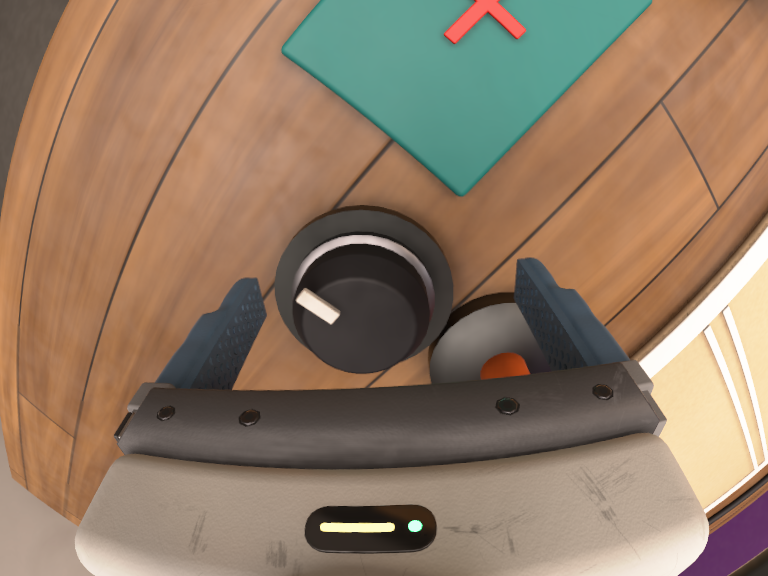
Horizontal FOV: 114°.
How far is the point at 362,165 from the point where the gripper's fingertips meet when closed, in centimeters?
8.1

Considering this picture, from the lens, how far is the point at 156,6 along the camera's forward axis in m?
0.157

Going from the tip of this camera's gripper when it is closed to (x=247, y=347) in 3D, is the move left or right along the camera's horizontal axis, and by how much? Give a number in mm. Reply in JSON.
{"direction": "left", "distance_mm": 55}

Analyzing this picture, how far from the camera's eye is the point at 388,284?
187 mm

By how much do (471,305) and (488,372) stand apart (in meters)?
0.044

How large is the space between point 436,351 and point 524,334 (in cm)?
5.8

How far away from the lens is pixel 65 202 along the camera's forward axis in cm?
21.3

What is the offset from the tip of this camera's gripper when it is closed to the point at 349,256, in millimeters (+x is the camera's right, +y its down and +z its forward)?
(-18, -16, 27)

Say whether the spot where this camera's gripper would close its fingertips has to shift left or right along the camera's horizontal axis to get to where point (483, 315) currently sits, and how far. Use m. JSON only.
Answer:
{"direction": "right", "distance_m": 0.060}

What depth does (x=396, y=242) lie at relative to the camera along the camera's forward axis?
207 millimetres

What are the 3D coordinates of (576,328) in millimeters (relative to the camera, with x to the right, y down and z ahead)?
(59, 12, 108)

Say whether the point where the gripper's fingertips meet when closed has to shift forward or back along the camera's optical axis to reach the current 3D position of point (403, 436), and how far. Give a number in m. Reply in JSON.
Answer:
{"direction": "back", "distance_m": 0.099}

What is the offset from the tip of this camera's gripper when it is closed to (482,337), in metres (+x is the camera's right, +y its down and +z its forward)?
(0.060, 0.031, 0.071)

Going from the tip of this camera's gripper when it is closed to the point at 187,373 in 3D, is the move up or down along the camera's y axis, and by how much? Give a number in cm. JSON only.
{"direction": "down", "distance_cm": 2.6}

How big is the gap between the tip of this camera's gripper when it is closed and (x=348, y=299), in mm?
33

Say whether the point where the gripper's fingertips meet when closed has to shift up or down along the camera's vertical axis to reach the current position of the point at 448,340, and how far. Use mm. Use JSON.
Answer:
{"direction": "down", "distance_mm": 33}

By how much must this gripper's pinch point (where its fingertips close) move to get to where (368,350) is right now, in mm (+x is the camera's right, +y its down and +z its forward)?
(-10, 33, 41)

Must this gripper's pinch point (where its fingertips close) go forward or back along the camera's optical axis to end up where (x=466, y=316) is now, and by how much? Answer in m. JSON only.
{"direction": "forward", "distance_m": 0.071}

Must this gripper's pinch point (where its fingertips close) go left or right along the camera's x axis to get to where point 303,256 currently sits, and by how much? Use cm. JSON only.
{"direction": "left", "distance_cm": 4.7}
